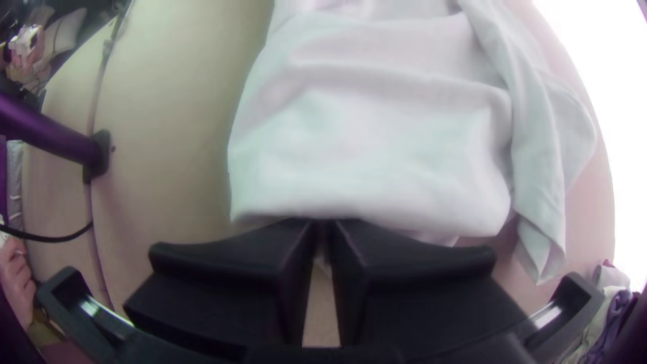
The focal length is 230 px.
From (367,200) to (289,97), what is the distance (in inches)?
2.65

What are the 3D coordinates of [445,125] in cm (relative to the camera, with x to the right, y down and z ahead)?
(7.2, -1.8, 12.4)

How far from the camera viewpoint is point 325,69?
12.3 cm

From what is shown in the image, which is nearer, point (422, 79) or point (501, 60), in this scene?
point (422, 79)

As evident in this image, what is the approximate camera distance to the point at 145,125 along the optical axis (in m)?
0.159

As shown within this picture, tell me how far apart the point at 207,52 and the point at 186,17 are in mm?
79

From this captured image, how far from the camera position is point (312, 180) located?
3.98 inches

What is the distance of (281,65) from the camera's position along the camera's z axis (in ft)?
0.395

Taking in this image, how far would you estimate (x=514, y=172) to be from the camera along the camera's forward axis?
5.26 inches

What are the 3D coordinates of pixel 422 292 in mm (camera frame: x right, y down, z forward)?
(19, 27, 37)

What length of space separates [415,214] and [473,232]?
0.147 feet

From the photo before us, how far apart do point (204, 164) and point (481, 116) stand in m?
0.196

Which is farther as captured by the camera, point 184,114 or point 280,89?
point 184,114

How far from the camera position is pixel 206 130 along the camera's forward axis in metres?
0.158

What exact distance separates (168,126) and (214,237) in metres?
0.099

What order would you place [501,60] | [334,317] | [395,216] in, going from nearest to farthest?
[395,216] < [334,317] < [501,60]

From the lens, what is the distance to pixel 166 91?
0.548 feet

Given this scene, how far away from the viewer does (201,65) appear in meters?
0.174

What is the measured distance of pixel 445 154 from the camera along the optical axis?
0.114 meters

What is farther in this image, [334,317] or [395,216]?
[334,317]

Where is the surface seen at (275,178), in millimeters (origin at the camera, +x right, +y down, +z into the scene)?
(-22, 11, 101)

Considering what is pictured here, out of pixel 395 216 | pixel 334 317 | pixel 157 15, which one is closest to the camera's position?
pixel 395 216

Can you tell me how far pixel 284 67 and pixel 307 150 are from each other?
0.164 feet
